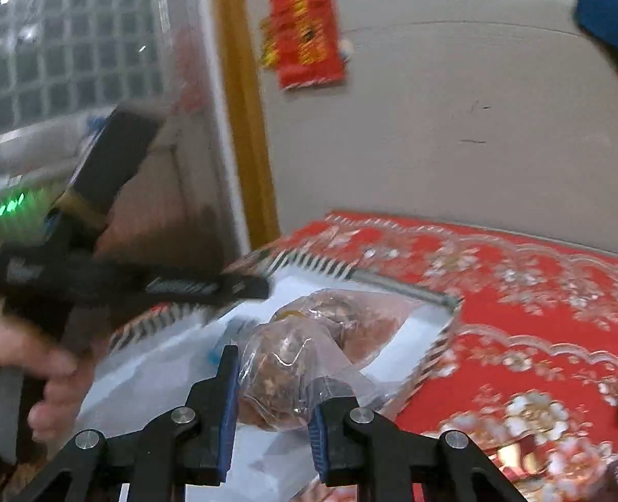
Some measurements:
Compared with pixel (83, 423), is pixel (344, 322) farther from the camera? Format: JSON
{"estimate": false}

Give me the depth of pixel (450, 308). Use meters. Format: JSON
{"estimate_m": 0.268}

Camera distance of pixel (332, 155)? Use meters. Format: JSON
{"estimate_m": 0.664}

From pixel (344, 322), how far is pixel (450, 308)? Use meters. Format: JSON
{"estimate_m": 0.179}

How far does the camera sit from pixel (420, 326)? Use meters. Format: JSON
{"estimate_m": 0.281}

